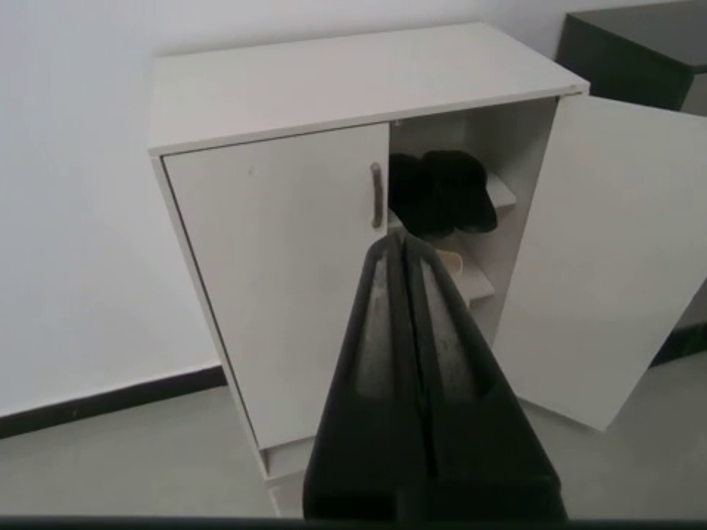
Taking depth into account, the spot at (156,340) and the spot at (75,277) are 0.23 m apart.
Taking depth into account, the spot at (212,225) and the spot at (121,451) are 0.81 m apart.
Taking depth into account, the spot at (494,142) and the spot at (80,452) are 1.12 m apart.
